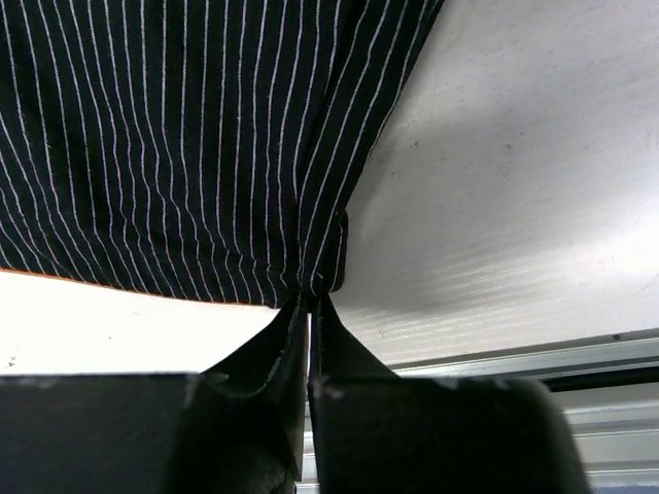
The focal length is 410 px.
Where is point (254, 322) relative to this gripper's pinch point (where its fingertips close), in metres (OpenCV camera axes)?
(-0.025, 0.012, 0.018)

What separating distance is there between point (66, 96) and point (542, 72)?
13.7cm

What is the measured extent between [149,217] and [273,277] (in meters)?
0.048

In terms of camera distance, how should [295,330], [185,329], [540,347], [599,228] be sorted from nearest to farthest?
[295,330] → [599,228] → [540,347] → [185,329]

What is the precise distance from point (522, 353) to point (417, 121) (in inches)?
3.91

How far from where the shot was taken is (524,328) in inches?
5.83

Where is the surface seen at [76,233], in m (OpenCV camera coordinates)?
(-0.092, -0.007, 0.147)

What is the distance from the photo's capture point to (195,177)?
0.129m

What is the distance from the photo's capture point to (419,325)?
0.155 meters

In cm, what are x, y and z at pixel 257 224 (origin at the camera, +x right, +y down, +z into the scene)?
(-2.3, -0.9, 13.6)

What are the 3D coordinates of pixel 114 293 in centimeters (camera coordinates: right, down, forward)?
(-9.1, 1.8, 17.2)

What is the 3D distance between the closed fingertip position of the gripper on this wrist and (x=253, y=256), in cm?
2.7

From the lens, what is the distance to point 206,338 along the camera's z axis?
177 mm

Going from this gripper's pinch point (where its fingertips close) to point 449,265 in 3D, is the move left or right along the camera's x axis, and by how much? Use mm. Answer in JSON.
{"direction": "right", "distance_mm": 47}

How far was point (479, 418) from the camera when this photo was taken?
0.031 meters

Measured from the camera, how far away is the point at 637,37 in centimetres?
9.7

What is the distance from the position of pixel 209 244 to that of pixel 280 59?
0.219ft

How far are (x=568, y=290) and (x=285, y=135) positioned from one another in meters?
0.107

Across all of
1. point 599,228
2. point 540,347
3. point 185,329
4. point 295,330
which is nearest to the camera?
point 295,330

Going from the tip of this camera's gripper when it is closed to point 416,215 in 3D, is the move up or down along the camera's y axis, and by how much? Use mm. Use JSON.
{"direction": "up", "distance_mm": 29}

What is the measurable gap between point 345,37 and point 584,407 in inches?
6.64

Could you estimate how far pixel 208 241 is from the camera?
142mm

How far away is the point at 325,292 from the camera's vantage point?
13.9cm

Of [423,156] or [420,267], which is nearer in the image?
[423,156]

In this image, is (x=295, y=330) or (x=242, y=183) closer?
(x=295, y=330)

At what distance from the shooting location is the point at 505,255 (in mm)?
134

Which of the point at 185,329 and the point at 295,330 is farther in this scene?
the point at 185,329
